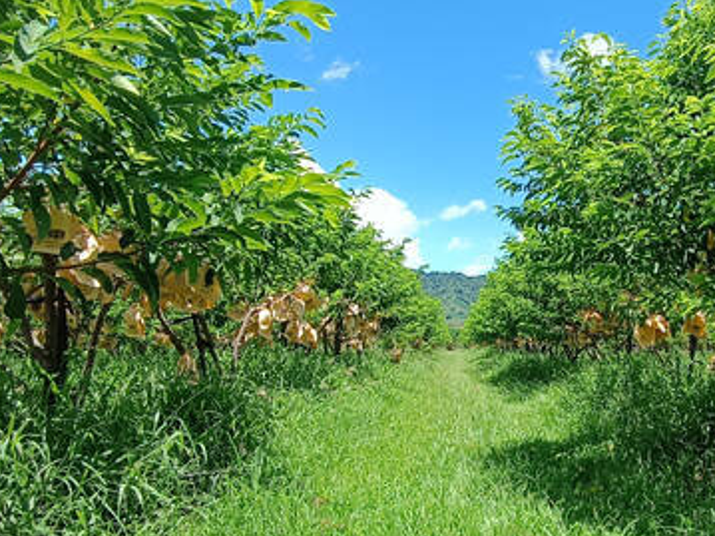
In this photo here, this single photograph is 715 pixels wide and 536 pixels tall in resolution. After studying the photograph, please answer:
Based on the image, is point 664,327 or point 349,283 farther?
point 349,283

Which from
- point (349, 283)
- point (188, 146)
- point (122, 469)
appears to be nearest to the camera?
point (188, 146)

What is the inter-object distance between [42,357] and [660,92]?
15.4ft

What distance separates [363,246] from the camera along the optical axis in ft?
37.3

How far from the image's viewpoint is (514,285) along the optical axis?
16.6m

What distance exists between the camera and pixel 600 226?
4.52 meters

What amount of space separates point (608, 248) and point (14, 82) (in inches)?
165

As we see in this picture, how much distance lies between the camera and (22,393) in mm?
4011

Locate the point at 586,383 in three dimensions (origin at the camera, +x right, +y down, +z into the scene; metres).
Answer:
(3.81, 1.89, 8.39)

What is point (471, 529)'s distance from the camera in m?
3.38

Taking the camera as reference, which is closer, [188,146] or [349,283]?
[188,146]

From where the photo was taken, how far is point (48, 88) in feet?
4.42

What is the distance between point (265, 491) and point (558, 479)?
7.54ft

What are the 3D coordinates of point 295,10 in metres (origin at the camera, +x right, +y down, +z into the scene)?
(-0.15, -0.80, 1.93)

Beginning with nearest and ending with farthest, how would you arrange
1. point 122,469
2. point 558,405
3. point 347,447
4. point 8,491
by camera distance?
1. point 8,491
2. point 122,469
3. point 347,447
4. point 558,405

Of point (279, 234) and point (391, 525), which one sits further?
point (279, 234)

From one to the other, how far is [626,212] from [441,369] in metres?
15.0

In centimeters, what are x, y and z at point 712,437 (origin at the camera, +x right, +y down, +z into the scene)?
(320, 151, 432)

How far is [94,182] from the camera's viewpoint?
1829 mm

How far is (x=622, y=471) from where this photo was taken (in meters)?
4.21

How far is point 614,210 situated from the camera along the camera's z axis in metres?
4.01

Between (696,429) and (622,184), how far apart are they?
2359mm

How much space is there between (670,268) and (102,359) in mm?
5793
